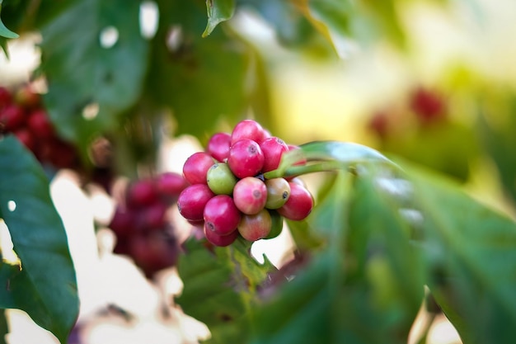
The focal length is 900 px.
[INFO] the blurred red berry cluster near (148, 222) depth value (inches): 17.9
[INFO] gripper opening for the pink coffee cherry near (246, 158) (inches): 0.5
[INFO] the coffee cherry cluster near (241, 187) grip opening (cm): 4.5
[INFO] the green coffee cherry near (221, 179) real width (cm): 1.2
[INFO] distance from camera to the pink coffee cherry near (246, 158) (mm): 316
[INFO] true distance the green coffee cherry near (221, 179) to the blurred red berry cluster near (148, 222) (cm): 14.1
